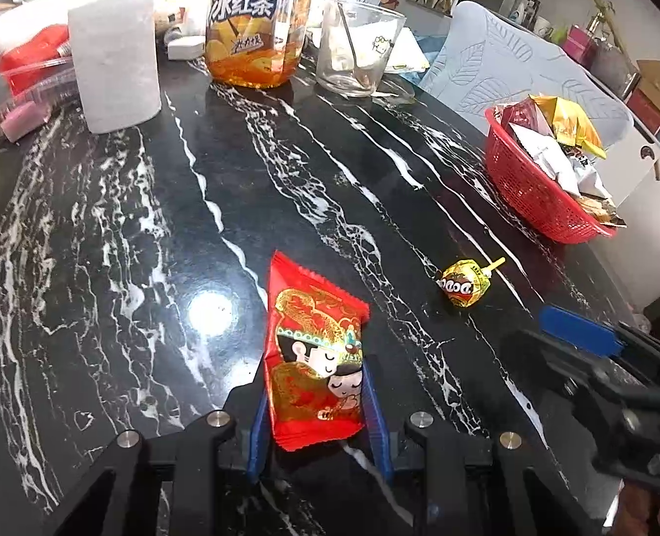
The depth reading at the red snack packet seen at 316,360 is 10.3 cm.
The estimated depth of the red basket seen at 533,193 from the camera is 20.4 cm.
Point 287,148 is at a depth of 21.5 cm.
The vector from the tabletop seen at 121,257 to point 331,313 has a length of 11.7 cm.
